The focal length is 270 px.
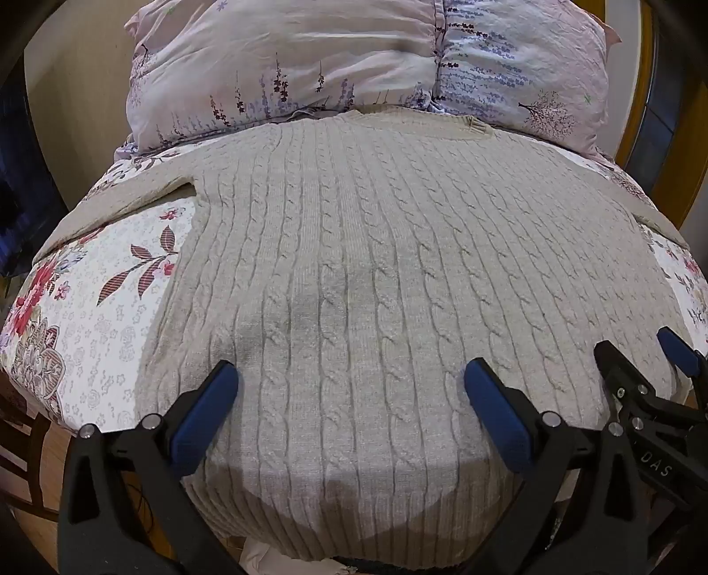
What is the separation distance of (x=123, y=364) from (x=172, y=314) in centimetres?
4.8

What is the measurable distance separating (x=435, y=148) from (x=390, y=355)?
248 millimetres

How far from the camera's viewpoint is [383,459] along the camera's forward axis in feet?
0.277

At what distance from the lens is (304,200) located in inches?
7.49

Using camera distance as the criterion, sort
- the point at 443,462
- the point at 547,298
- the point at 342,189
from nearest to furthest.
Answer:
the point at 443,462 < the point at 547,298 < the point at 342,189

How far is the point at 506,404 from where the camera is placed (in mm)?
73

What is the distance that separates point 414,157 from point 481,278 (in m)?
0.159

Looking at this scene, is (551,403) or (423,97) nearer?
(551,403)

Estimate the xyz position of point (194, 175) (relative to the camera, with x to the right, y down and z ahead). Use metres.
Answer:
(-0.148, -0.106, 0.207)

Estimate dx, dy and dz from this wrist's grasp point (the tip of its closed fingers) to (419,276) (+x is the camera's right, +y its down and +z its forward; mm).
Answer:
(36, -42, 12)

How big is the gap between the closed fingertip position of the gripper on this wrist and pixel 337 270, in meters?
0.046

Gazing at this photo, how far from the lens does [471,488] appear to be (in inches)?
2.98

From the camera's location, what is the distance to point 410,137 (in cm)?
28.0

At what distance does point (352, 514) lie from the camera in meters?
0.074

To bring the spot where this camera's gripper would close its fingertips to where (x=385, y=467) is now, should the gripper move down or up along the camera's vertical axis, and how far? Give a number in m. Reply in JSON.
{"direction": "down", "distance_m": 0.030}

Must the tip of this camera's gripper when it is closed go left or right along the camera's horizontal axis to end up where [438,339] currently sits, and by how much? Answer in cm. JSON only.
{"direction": "right", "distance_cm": 3.9}

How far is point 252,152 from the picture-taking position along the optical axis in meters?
0.255

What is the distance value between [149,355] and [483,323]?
6.59 inches

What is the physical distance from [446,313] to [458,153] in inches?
8.64

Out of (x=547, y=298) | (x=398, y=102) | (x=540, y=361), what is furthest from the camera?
(x=398, y=102)

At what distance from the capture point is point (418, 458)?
8.4 centimetres

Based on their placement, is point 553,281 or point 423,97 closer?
point 553,281

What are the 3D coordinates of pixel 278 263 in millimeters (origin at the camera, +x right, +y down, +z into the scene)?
(-41, -14, 146)

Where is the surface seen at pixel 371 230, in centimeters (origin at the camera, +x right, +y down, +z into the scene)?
(1.2, -3.6, 16.7)

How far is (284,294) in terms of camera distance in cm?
12.8

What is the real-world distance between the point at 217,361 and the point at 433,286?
0.111 m

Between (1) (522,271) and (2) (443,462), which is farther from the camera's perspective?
(1) (522,271)
